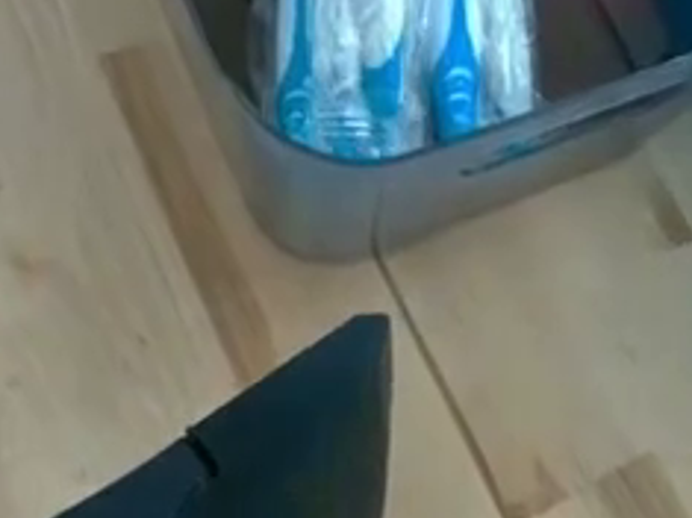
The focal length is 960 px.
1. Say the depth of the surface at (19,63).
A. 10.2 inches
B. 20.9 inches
A. 10.2 inches
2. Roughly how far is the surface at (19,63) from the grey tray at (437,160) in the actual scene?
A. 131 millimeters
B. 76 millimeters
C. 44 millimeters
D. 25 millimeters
A. 131 millimeters
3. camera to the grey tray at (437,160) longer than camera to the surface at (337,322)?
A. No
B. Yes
A. No
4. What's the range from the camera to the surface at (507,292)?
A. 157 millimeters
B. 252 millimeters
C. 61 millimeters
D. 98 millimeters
B. 252 millimeters
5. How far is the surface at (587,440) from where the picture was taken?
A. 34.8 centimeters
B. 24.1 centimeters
B. 24.1 centimeters
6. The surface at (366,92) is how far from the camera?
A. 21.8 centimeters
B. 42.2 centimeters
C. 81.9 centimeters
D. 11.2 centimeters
A. 21.8 centimeters
